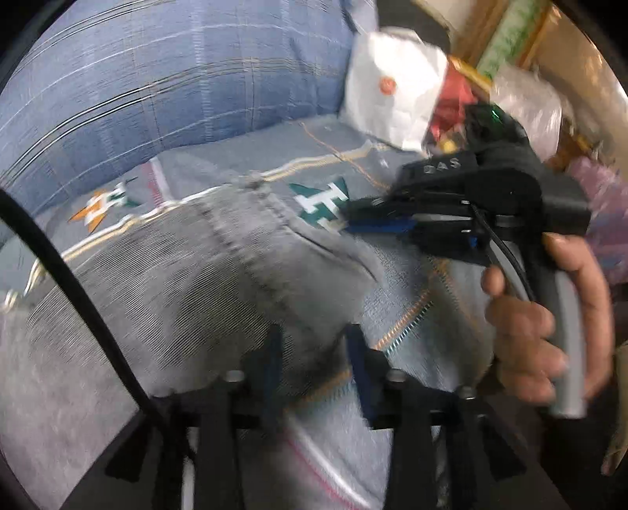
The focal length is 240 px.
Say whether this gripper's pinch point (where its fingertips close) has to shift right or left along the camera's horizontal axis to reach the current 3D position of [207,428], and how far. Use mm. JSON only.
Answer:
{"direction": "left", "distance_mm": 31}

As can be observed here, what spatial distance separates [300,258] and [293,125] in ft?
0.963

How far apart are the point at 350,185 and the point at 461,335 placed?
21.1cm

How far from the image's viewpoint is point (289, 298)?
185 mm

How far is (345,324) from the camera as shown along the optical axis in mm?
187

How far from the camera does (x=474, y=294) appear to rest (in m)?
0.233

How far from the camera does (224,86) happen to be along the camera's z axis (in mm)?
269

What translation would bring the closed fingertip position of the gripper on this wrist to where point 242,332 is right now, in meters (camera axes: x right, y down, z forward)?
(-0.049, 0.011, 0.032)

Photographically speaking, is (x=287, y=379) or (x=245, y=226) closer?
(x=287, y=379)

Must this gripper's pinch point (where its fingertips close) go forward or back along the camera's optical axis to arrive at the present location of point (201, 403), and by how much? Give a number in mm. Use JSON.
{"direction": "back", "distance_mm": 64}

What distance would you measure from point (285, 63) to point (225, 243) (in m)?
0.345

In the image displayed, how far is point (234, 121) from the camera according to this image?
0.323 metres

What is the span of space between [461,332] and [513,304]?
12.7 centimetres

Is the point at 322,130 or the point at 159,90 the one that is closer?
the point at 159,90

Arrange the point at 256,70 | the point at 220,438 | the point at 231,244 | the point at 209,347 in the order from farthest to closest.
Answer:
the point at 256,70 → the point at 231,244 → the point at 209,347 → the point at 220,438

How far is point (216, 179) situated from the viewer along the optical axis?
0.241m

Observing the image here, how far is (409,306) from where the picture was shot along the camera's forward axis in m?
0.207

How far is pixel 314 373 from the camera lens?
163 millimetres

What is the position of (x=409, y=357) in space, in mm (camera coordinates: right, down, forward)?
(82, 76, 183)

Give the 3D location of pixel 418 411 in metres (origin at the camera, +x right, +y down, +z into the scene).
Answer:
(0.033, 0.045, 0.061)

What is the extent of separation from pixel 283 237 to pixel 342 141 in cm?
23.9

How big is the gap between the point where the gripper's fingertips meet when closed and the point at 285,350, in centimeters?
4.6

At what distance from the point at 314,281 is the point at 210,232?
0.101 metres

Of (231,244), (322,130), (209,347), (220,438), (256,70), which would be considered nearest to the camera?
(220,438)

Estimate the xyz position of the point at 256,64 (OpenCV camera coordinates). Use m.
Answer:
(-0.088, -0.322, 0.273)

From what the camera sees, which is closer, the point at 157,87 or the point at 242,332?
the point at 242,332

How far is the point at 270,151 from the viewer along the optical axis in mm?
296
